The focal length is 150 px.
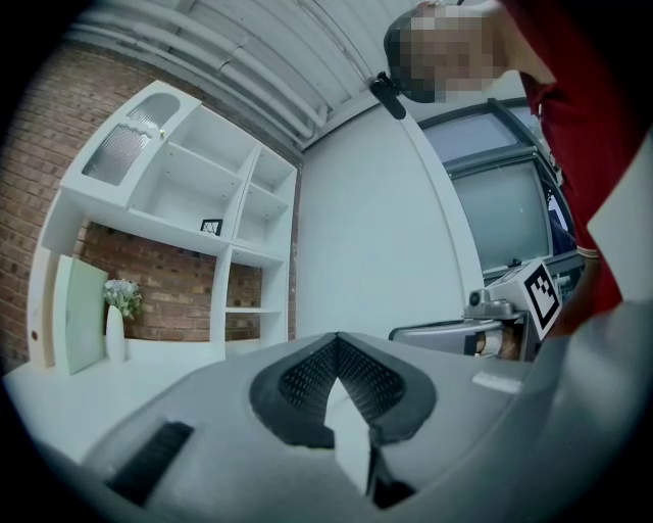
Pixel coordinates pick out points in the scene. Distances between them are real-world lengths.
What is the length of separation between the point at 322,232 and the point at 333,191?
343mm

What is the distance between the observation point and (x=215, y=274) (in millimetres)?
621

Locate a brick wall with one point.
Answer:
(20, 235)

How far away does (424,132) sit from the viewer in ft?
3.43

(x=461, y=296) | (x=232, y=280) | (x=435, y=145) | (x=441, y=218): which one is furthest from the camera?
(x=435, y=145)

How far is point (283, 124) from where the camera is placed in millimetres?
1117

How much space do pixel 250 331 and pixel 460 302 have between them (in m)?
1.10

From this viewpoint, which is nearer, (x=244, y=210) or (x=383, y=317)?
(x=383, y=317)

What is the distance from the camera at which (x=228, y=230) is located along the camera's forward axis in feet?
1.97

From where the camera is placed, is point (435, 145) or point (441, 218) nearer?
point (441, 218)

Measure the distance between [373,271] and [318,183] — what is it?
93.3cm

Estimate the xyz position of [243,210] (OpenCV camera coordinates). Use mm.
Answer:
(-522, -299, 842)

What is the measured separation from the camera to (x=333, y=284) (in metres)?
0.96

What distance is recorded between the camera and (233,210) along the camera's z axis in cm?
62.1

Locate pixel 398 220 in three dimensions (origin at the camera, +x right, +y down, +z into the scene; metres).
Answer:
(0.379, -0.219, 0.790)

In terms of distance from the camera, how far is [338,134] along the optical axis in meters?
1.30

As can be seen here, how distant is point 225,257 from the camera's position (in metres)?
0.55

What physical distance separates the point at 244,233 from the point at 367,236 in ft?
2.39
